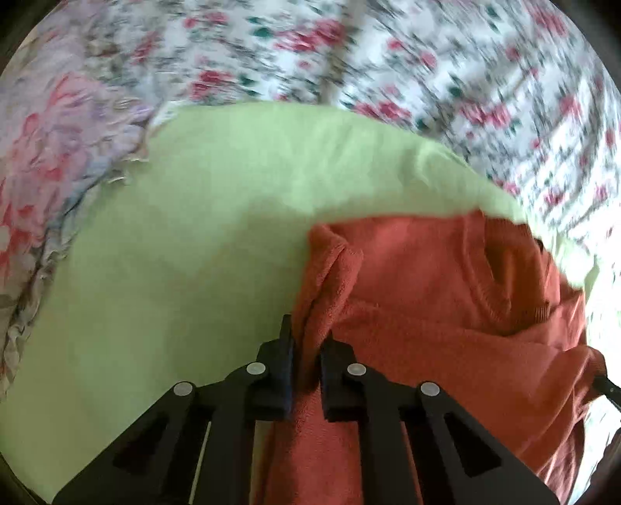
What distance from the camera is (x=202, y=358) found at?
0.378ft

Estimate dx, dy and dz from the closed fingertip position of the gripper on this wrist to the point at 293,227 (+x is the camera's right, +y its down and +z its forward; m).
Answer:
(-0.007, -0.056, 0.022)

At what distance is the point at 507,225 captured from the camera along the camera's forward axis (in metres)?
0.153

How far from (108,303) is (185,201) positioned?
0.289 feet

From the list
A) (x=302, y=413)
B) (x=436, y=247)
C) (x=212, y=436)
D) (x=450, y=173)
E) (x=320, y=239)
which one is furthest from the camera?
(x=450, y=173)

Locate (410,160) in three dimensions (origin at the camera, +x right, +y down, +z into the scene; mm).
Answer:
(90, -86, 180)

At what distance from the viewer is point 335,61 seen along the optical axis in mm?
146

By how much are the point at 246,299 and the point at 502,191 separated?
277 millimetres

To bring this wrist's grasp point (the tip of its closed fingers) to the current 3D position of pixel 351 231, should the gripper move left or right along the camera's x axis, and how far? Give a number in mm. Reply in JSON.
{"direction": "right", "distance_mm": 29}

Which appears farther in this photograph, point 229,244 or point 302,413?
point 229,244

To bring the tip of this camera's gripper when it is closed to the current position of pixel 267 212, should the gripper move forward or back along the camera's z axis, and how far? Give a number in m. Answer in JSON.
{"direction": "forward", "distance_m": 0.022}

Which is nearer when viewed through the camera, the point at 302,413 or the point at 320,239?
the point at 302,413

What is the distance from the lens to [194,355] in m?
0.115

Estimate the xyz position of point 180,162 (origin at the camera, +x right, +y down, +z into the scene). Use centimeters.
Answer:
(-9.6, -7.5, 15.4)

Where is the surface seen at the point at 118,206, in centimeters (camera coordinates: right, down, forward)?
(-14.3, -4.1, 13.7)

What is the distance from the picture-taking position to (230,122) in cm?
16.9

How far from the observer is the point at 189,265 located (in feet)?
0.436

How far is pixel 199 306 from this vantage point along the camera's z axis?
4.96 inches

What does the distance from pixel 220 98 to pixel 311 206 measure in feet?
0.481

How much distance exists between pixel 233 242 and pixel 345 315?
3.14 inches

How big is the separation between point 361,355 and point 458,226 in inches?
4.88

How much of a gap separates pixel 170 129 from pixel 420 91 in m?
0.222

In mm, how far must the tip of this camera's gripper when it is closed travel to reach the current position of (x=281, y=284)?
26

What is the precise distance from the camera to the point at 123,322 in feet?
0.369

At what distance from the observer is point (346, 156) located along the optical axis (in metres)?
0.175

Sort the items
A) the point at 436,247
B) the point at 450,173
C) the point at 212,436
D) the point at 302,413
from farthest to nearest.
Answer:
the point at 450,173 > the point at 436,247 > the point at 302,413 > the point at 212,436
